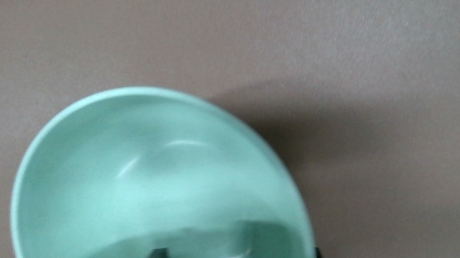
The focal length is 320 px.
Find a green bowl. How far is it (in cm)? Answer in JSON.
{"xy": [156, 209], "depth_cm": 18.2}
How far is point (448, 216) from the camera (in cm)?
15.4
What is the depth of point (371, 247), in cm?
16.4
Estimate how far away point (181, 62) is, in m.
0.167
